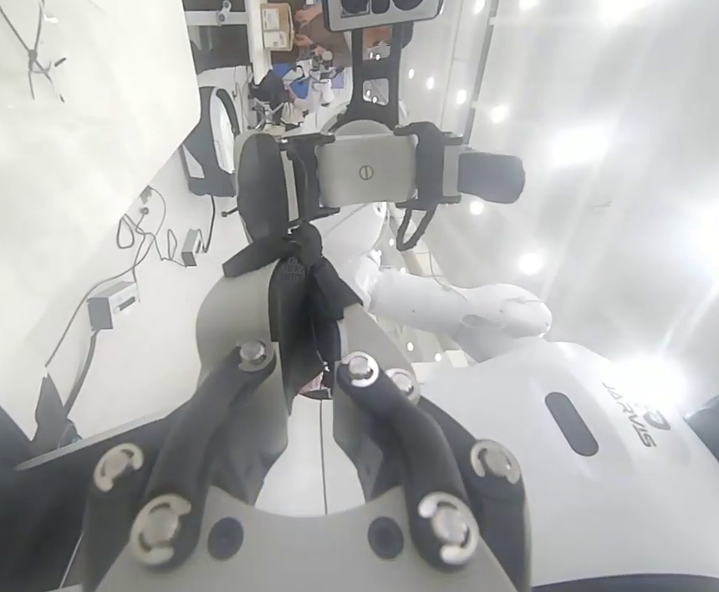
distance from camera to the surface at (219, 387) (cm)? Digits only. 8.3
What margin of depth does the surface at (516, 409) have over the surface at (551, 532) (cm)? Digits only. 7.3
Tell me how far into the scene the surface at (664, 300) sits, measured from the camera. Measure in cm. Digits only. 361.0
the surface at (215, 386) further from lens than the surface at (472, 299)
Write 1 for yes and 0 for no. 0
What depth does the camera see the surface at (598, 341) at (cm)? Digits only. 420.0
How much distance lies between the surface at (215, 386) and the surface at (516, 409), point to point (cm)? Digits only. 44.0
